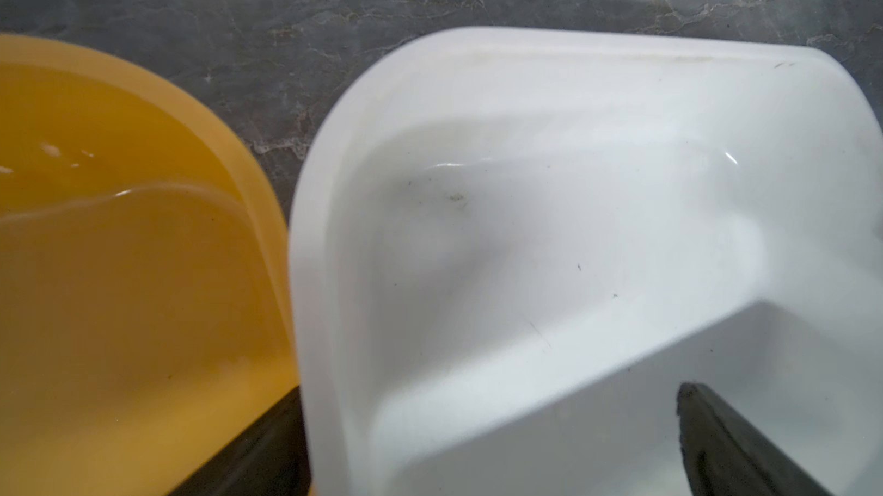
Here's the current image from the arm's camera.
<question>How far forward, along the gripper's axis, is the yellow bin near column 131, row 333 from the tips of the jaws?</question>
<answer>2.7 centimeters more.</answer>
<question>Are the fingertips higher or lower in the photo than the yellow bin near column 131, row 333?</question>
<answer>In the photo, the fingertips appear lower than the yellow bin near column 131, row 333.</answer>
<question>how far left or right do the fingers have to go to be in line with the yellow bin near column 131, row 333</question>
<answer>Close to 11.9 centimeters to the left.</answer>
